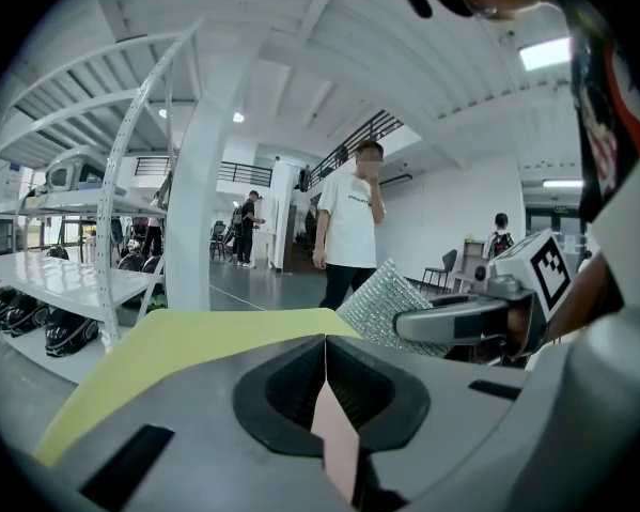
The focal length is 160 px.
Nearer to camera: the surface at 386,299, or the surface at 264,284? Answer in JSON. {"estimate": "surface at 386,299"}
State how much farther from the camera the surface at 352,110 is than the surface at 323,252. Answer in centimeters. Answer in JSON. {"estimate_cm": 234.4}
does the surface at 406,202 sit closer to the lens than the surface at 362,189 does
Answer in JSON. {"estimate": false}
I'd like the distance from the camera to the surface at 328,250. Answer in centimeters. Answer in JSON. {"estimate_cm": 112.8}
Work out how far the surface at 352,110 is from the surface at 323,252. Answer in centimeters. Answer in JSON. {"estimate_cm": 461.4}
